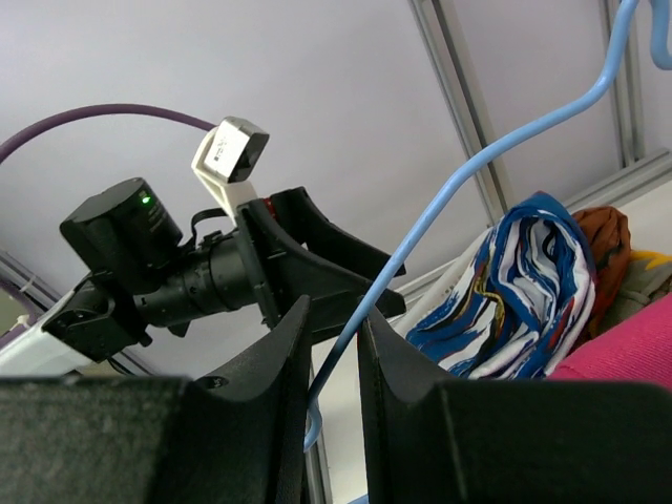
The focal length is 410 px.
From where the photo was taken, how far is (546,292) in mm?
343

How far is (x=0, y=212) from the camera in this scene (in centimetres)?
60.5

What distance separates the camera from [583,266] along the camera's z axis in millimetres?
314

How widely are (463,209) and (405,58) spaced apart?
0.291 m

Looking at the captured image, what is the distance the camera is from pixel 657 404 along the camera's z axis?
33mm

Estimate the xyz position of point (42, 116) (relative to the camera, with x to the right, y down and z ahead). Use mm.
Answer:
(-408, -189, 555)

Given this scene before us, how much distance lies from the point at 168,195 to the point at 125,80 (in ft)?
0.561

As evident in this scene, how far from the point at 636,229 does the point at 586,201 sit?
8.7 centimetres

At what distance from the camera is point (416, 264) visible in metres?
0.803

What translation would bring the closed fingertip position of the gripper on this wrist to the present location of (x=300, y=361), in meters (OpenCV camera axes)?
(-0.007, 0.006, -0.062)

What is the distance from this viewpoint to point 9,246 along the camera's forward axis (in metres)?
0.632

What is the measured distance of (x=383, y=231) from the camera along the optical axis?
748mm

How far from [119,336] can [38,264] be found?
452 millimetres

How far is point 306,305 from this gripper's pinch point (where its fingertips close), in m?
0.017

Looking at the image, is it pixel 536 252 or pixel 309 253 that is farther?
pixel 536 252

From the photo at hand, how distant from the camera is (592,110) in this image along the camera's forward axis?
697 millimetres

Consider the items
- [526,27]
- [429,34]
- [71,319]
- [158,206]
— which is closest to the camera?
[158,206]

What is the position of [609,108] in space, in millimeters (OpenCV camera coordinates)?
(464, -251, 700)

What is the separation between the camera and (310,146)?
64.1cm

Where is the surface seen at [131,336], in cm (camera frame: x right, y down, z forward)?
(-16.9, 6.6, 32.9)

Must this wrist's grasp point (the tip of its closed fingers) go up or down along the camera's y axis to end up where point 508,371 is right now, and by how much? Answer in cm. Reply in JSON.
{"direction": "down", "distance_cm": 7.5}

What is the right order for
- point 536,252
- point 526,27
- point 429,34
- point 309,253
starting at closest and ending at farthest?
point 309,253 < point 536,252 < point 429,34 < point 526,27

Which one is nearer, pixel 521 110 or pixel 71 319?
pixel 71 319

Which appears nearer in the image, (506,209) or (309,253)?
(309,253)

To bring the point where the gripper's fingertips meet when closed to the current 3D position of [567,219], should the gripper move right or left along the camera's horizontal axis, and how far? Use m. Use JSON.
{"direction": "right", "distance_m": 0.180}

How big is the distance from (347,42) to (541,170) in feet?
1.377

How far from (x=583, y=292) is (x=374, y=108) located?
42.7cm
